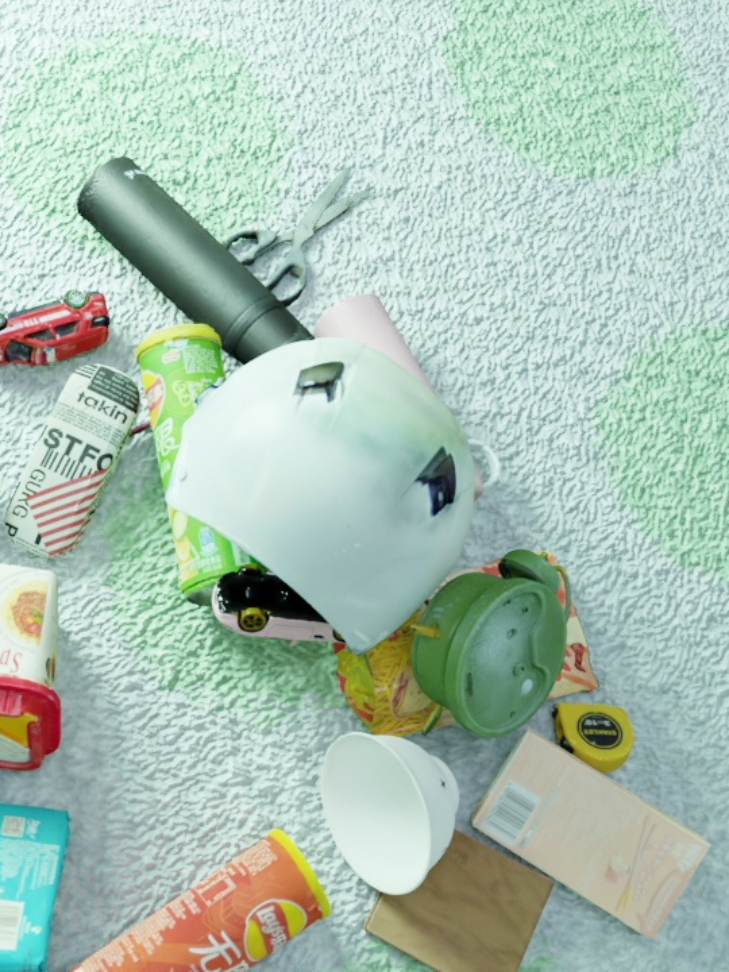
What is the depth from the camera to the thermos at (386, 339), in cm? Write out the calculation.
Opposite edges: (332, 304), (499, 473)
Real span across the view ≈ 20.1 cm
Span in the image = sqrt((499 - 332)^2 + (473 - 304)^2) = 238 px
Focal length ≈ 1240 px
Depth = focal length * real span / span in the image = 1240 * 20.1 / 238 = 104.7 cm
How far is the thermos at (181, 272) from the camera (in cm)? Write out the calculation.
Opposite edges: (92, 174), (276, 346)
Real span across the view ≈ 21.9 cm
Span in the image = sqrt((276 - 92)^2 + (346 - 174)^2) = 252 px
Depth = focal length * real span / span in the image = 1240 * 21.9 / 252 = 107.8 cm
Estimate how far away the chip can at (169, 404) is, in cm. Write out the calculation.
Opposite edges: (162, 329), (208, 603)
Real span across the view ≈ 22.2 cm
Span in the image = sqrt((208 - 162)^2 + (603 - 329)^2) = 278 px
Depth = focal length * real span / span in the image = 1240 * 22.2 / 278 = 99.0 cm
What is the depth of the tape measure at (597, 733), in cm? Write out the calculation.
Opposite edges: (555, 736), (633, 736)
Real span across the view ≈ 6.1 cm
Span in the image = 633 - 555 = 78 px
Depth = focal length * real span / span in the image = 1240 * 6.1 / 78 = 97.0 cm
